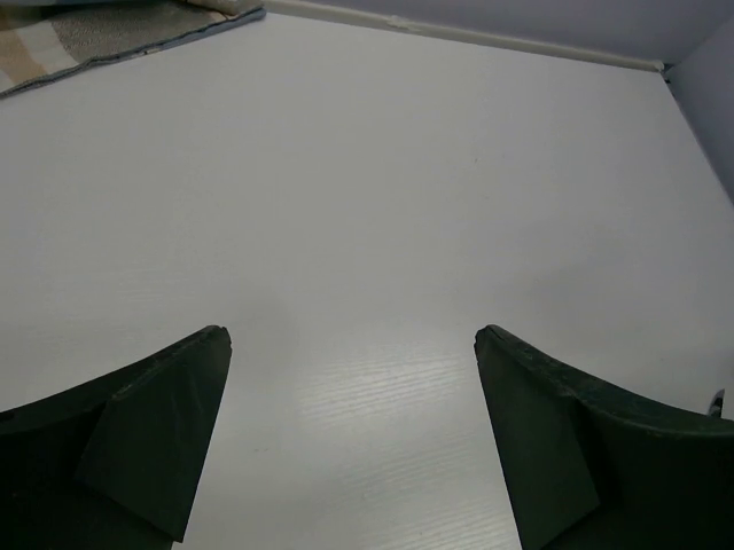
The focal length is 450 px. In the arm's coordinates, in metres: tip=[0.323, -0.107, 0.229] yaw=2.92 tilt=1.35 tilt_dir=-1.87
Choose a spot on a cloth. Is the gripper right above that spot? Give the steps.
Cloth: at (49, 42)
Where the gripper would land: (268, 420)
Error right in the picture ~ -0.210 m
Error up in the picture ~ 0.290 m
Picture right, in the arm's axes = (cos(yaw), sin(yaw)) = (cos(2.92), sin(2.92)) = (-0.976, 0.220)
Picture up, in the arm's axes = (-sin(yaw), cos(yaw)) = (-0.220, -0.976)
Move = error right * picture right + error up * picture up = -0.210 * (-0.976, 0.220) + 0.290 * (-0.220, -0.976) = (0.141, -0.329) m
Goal = tip + move = (0.323, -0.107) + (0.141, -0.329) = (0.464, -0.436) m
Length of the move = sqrt(0.141**2 + (-0.329)**2) = 0.358 m
Lined up (within 0.02 m)? 0.358 >= 0.02, so no
